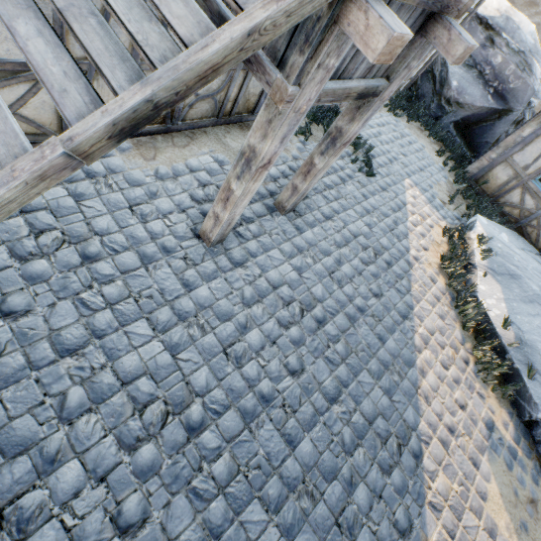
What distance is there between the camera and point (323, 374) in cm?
392

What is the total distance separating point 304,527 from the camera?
3098 millimetres

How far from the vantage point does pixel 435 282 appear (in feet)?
19.1

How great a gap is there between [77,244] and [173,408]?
1.92 meters

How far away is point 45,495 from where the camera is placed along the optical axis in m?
2.42

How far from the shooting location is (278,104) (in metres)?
2.25

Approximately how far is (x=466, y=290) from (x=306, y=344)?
3.72 m

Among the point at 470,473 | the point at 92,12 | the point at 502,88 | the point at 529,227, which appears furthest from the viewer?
the point at 502,88

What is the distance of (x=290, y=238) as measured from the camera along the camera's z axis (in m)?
4.68

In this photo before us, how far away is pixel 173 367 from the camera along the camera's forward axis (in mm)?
3194

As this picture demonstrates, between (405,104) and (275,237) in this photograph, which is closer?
(275,237)

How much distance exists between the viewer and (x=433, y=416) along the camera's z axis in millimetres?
4396

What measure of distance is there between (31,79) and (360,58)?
115 inches

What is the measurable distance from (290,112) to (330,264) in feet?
9.20

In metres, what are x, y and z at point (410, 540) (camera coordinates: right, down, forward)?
(1.50, 2.87, 3.50)

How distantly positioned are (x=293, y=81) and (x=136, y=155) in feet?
9.05

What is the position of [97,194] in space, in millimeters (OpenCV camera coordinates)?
(-1982, -879, 3624)

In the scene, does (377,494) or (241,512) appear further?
(377,494)

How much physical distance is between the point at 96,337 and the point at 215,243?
1.65 meters

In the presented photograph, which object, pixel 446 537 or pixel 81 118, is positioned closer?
pixel 81 118

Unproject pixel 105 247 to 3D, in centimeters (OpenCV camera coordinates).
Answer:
(-176, -26, 340)

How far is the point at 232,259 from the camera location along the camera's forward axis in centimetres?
406

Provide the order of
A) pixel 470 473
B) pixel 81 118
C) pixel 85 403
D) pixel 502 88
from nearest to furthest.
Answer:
pixel 81 118, pixel 85 403, pixel 470 473, pixel 502 88
